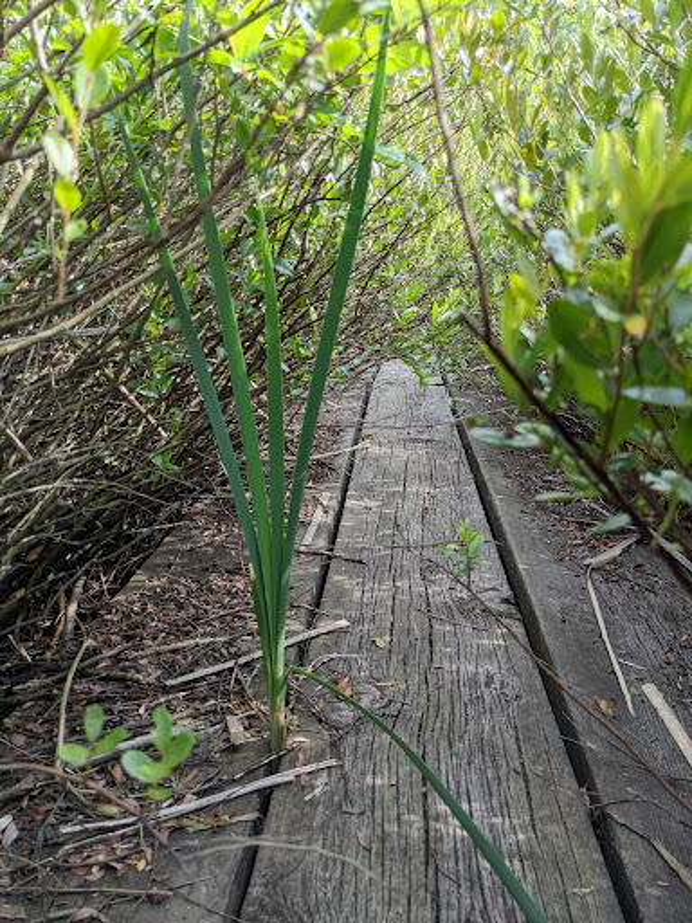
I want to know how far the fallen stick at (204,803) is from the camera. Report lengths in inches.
34.8
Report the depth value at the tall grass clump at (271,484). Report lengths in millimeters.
910
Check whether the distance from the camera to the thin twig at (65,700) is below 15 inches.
No
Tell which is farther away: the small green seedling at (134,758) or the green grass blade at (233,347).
green grass blade
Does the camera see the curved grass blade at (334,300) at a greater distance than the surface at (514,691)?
No
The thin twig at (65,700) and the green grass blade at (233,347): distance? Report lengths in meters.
0.310
